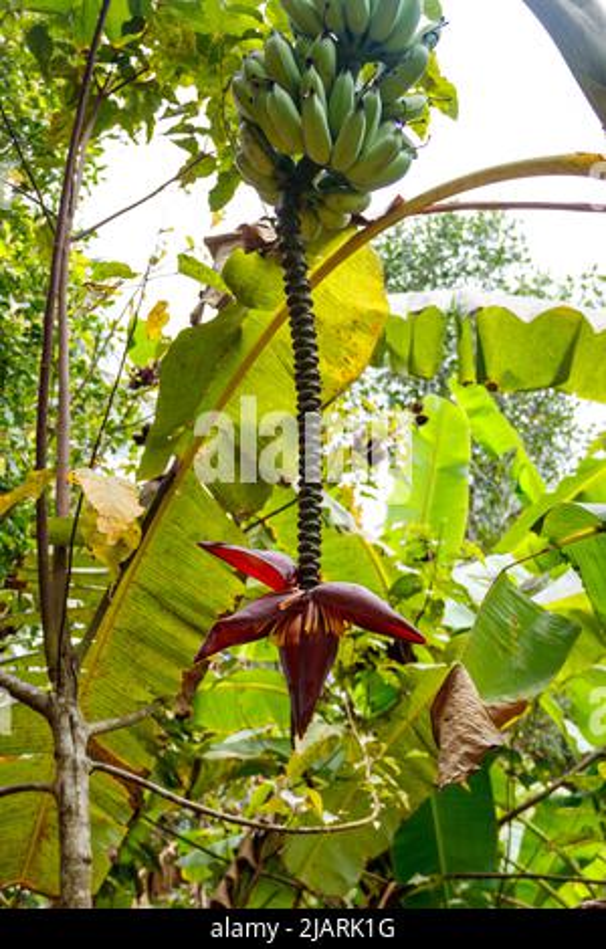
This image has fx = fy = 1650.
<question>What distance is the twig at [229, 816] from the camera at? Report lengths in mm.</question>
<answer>It's roughly 2583mm from the lens.</answer>
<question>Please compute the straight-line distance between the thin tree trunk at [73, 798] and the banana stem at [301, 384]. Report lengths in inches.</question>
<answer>Around 31.4in.</answer>
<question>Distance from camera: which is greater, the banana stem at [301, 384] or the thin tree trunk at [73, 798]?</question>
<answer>It's the thin tree trunk.</answer>
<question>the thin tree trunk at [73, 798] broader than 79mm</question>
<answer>No</answer>
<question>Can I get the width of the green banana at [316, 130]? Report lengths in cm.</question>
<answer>Around 3.6cm across.</answer>
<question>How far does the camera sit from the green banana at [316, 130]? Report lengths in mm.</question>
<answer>Close to 2396mm.</answer>
